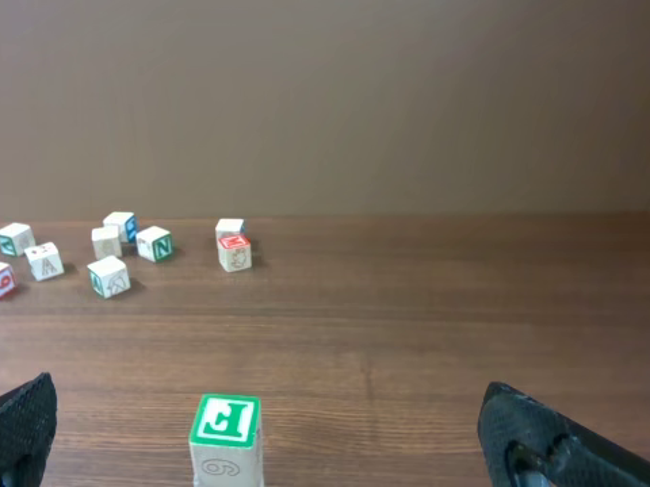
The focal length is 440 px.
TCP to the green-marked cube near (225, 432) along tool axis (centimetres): 7.5
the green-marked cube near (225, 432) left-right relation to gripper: left
